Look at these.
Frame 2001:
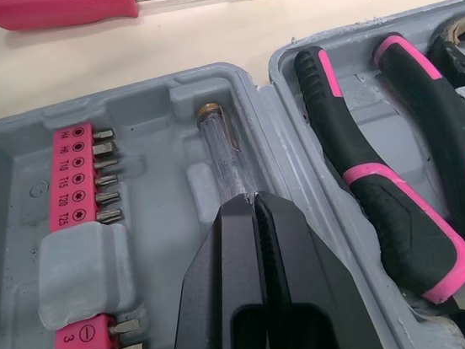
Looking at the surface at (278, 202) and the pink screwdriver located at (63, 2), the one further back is the pink screwdriver located at (63, 2).
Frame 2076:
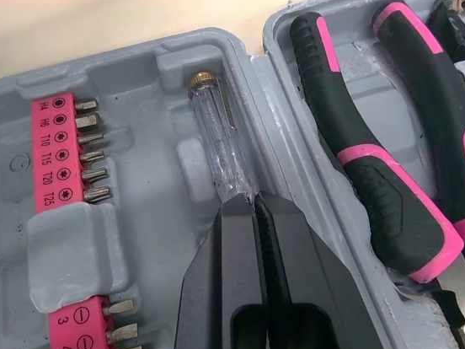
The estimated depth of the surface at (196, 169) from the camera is 4.7 inches.
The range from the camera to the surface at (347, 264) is 3.9 inches.
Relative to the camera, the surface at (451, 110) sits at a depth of 4.6 inches.
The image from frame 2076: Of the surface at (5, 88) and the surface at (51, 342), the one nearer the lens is the surface at (51, 342).
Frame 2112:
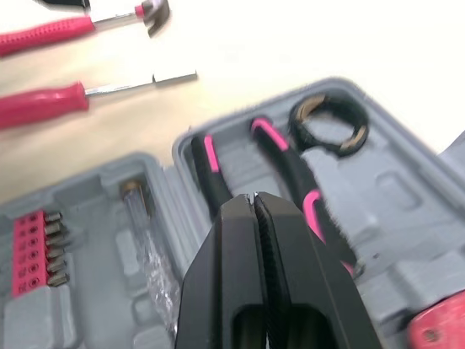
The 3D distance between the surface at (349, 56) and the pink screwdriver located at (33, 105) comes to 9.6 inches.
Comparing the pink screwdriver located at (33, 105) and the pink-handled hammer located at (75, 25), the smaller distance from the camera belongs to the pink screwdriver.
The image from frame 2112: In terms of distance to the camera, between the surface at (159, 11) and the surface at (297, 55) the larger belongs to the surface at (159, 11).
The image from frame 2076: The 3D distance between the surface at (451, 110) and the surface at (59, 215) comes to 5.4 inches.
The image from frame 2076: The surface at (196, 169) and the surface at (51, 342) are 2.7 inches apart.
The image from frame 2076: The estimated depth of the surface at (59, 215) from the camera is 4.2 inches.
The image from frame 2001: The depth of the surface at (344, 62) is 5.9 inches.
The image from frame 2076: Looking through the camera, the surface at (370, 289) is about 3.8 inches away.
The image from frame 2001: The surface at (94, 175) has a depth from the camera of 5.0 inches.
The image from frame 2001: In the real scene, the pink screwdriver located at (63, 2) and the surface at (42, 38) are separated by 1.0 inches, point to point.
